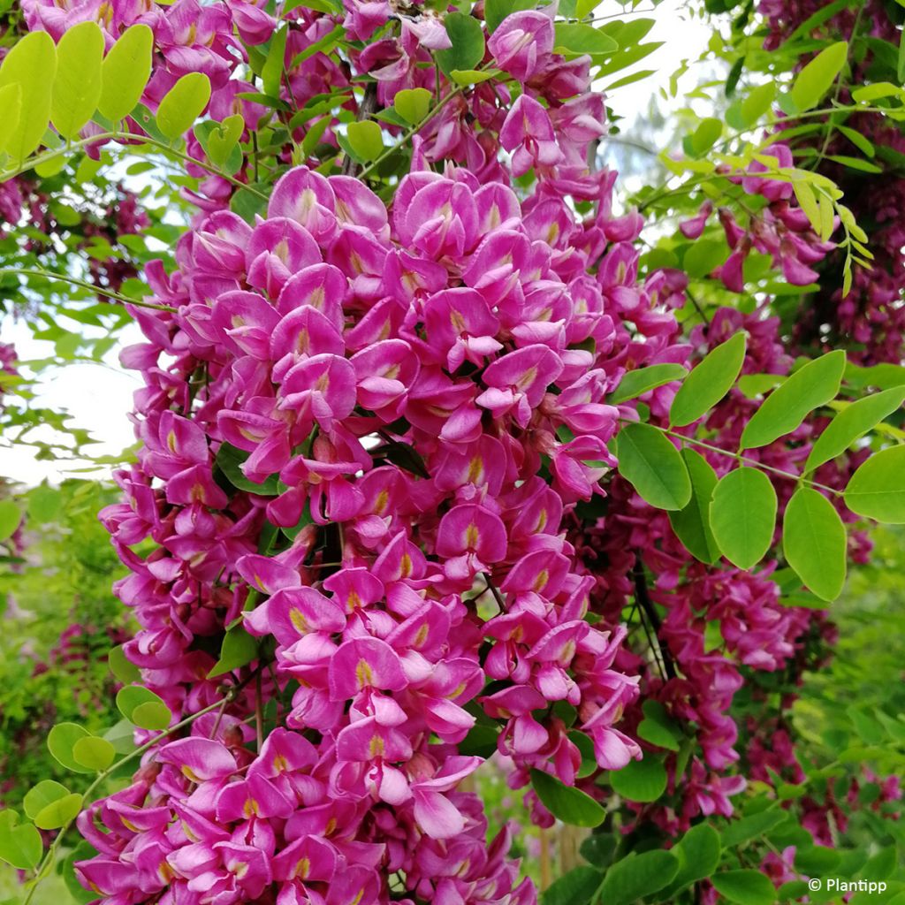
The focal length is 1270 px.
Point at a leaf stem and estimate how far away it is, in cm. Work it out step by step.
Pixel: (750, 460)
Opposite edges: (652, 426), (840, 493)
Apparent span = √((840 - 652)² + (493 - 426)²) = 200 px
True span ≈ 7.0 cm
Distance from the camera = focal length · true span / apparent span = 1270 · 7.0 / 200 = 44.5 cm
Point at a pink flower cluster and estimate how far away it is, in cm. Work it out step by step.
Pixel: (378, 530)
Opposite edges: (280, 900), (525, 102)
Apparent span = √((525 - 280)² + (900 - 102)²) = 835 px
True span ≈ 26.2 cm
Distance from the camera = focal length · true span / apparent span = 1270 · 26.2 / 835 = 39.8 cm
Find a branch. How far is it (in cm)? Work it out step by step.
Pixel: (650, 614)
Opposite edges: (635, 554), (673, 678)
Apparent span = √((673 - 635)² + (678 - 554)²) = 130 px
True span ≈ 6.0 cm
Distance from the camera = focal length · true span / apparent span = 1270 · 6.0 / 130 = 58.6 cm
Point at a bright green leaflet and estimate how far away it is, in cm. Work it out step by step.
Pixel: (77, 78)
Opposite edges: (67, 138), (87, 22)
Apparent span = √((87 - 67)² + (138 - 22)²) = 118 px
True span ≈ 3.7 cm
Distance from the camera = focal length · true span / apparent span = 1270 · 3.7 / 118 = 39.8 cm
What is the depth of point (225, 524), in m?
0.439
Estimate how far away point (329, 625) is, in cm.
37.4
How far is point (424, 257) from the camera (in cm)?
39.5
